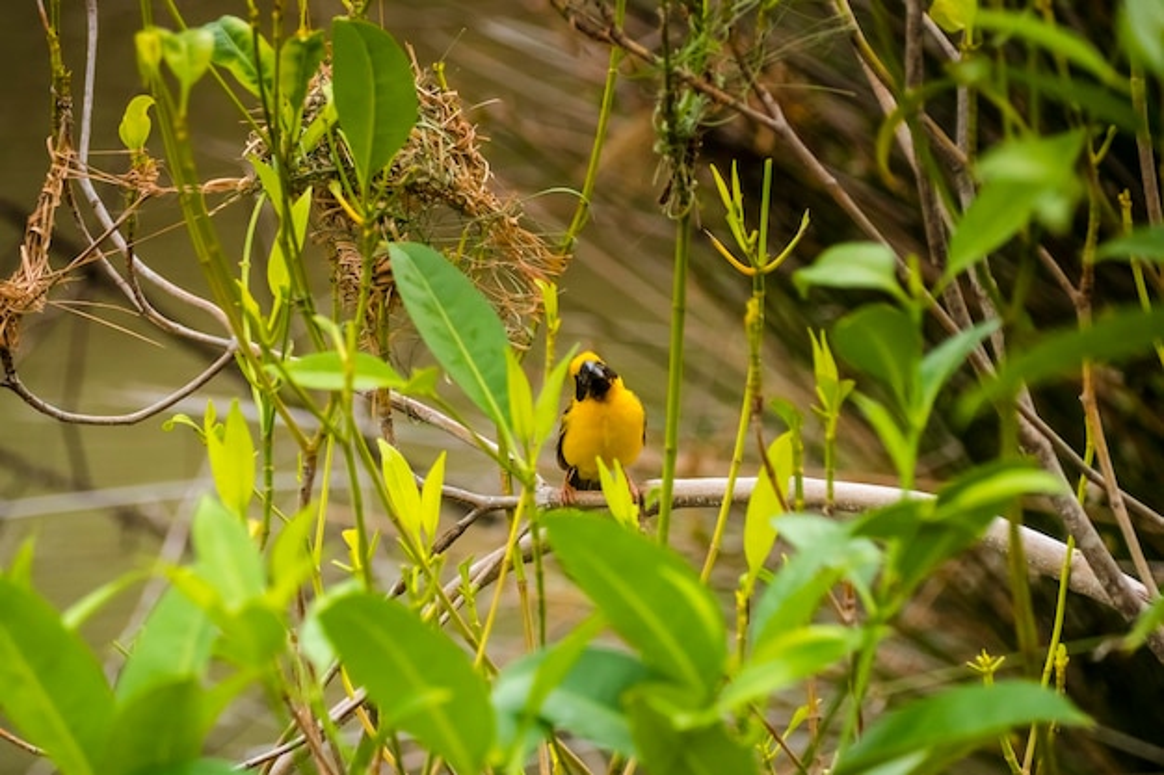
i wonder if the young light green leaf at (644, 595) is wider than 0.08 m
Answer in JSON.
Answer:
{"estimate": false}
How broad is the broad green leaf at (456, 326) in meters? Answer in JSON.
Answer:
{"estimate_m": 0.040}
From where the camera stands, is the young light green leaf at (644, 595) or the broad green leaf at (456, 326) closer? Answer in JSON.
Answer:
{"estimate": "young light green leaf"}
